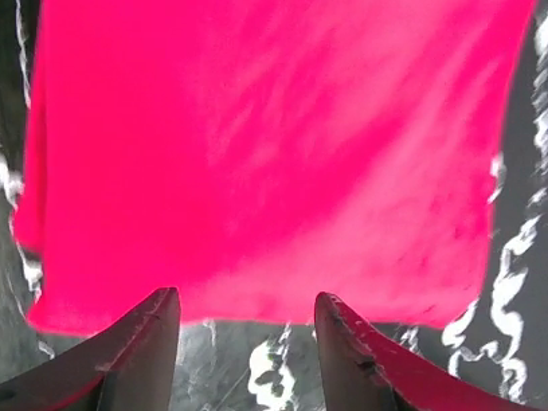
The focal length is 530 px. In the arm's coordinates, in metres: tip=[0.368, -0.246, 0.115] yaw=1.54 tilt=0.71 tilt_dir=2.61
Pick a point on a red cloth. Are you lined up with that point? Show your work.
Red cloth: at (270, 86)
Going straight down, the gripper lands at: (179, 240)
Offset right in the image ≈ 0.038 m
Offset up in the image ≈ 0.061 m
Image right, in the arm's axes = (cos(yaw), sin(yaw)) = (cos(1.54), sin(1.54)) = (0.031, 1.000)
Image up, in the arm's axes = (-sin(yaw), cos(yaw)) = (-1.000, 0.031)
Move = offset right × image right + offset up × image up = 0.038 × (0.031, 1.000) + 0.061 × (-1.000, 0.031) = (-0.060, 0.040) m
New position = tip + move = (0.368, -0.246) + (-0.060, 0.040) = (0.308, -0.206) m
Length of the move = √((-0.060)² + 0.040²) = 0.072 m
Lined up (within 0.02 m)? 0.072 ≥ 0.02, so no
